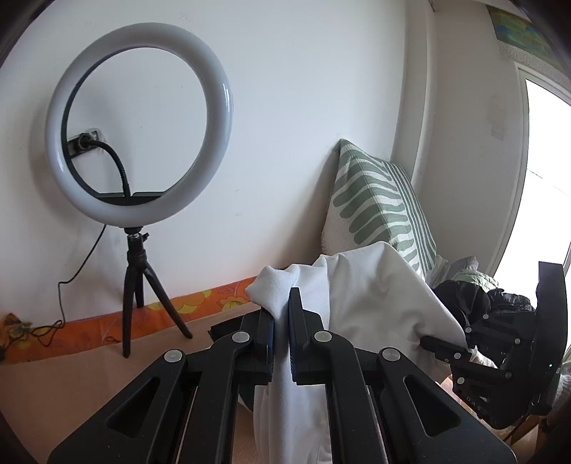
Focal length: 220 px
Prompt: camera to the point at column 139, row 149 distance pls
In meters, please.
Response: It's about 0.279 meters away.

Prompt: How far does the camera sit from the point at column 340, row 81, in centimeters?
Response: I'd say 51.5 centimeters.

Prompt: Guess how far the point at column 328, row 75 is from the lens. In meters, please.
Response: The depth is 0.474 meters.

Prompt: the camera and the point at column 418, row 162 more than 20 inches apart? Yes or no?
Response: yes

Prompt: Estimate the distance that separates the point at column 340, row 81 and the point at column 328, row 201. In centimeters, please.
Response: Somewhere around 38.8 centimeters.

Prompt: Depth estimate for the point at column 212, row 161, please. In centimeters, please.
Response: Close to 22.6 centimeters.

